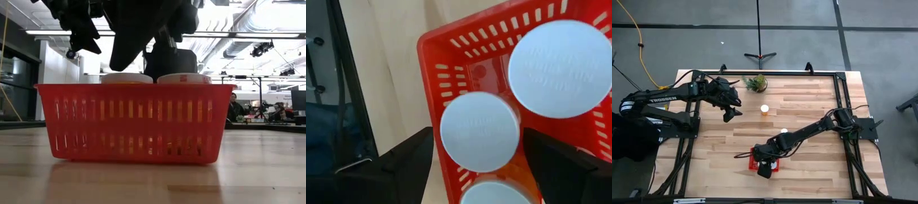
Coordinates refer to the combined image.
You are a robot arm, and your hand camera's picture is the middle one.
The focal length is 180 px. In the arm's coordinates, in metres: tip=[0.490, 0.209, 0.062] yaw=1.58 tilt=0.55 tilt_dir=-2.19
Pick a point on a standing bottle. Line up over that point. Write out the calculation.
Standing bottle: pixel (480, 132)
Where the gripper would land: (481, 134)
Gap right in the picture ≈ 0.007 m
Gap up in the picture ≈ 0.006 m
Picture right, in the arm's axes = (cos(yaw), sin(yaw)) = (cos(1.58), sin(1.58)) = (-0.009, 1.000)
Picture up, in the arm's axes = (-sin(yaw), cos(yaw)) = (-1.000, -0.009)
Move = gap right * picture right + gap up * picture up = 0.007 * (-0.009, 1.000) + 0.006 * (-1.000, -0.009) = (-0.006, 0.007) m
Target = tip + move = (0.490, 0.209) + (-0.006, 0.007) = (0.484, 0.216) m
Distance to move = sqrt((-0.006)^2 + 0.007^2) = 0.009 m
Lined up to begin with (within 0.02 m)? 0.009 < 0.02, so yes
